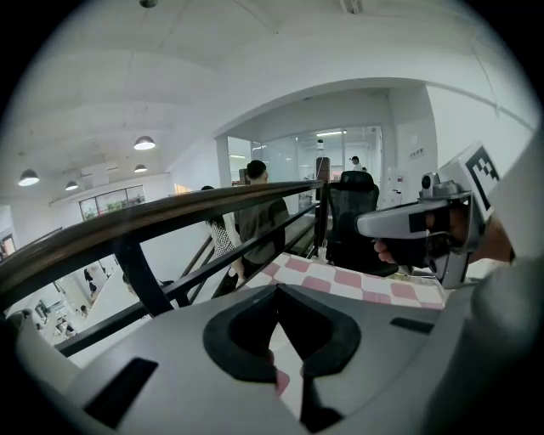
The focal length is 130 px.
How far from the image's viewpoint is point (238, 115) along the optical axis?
1.757 m

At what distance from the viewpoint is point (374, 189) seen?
95.2cm

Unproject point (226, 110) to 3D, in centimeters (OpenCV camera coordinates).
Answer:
(-86.6, -201.3, 184.7)

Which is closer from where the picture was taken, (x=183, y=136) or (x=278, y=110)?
(x=278, y=110)

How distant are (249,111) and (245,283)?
90.13 inches

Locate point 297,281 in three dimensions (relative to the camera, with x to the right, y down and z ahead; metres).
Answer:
(0.074, 0.192, 0.369)

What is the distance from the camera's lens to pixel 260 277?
15.71 inches

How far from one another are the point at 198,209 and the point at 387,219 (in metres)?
0.360

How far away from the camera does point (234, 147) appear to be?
334.5 cm

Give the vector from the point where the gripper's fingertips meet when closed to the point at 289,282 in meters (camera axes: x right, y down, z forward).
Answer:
(0.040, 0.139, 0.258)

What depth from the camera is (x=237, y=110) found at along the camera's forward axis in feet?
5.657

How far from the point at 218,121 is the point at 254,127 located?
34.15 inches

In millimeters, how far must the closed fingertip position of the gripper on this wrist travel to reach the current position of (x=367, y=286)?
364

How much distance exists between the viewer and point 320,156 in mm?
1314

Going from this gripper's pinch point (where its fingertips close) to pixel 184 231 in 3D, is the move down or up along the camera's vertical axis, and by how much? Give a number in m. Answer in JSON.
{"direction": "down", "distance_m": 0.109}

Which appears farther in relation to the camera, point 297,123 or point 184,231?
point 297,123

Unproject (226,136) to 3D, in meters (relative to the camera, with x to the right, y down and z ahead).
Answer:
(-1.179, -2.083, 2.766)

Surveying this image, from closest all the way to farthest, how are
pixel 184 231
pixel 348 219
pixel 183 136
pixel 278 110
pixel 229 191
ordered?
pixel 229 191 → pixel 348 219 → pixel 184 231 → pixel 278 110 → pixel 183 136

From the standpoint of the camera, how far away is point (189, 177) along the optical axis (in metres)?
3.493

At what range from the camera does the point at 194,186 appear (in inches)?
137.68

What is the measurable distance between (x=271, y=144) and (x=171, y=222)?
4249 millimetres

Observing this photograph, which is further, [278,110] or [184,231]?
[278,110]

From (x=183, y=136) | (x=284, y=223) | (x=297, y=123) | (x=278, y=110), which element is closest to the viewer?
(x=284, y=223)

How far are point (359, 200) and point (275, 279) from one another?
102.8 centimetres

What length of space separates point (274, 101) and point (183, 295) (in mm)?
2140

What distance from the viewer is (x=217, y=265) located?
1.224 feet

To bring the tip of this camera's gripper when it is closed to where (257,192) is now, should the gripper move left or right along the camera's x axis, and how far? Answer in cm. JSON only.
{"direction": "left", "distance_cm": 6.7}
